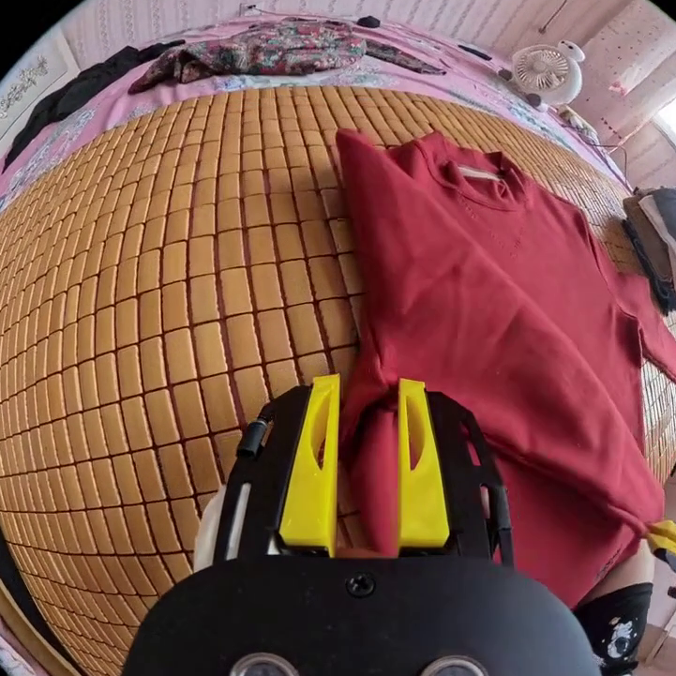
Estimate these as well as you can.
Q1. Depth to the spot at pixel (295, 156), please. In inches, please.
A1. It's 10.7 inches away.

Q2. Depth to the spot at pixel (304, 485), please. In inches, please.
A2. It's 2.8 inches away.

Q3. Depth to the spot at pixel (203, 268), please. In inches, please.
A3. It's 8.4 inches away.

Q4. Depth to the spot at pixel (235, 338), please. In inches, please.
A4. It's 7.9 inches away.

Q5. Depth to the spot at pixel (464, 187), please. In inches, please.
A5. It's 10.4 inches away.

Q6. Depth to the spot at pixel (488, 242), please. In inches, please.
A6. It's 10.0 inches away.

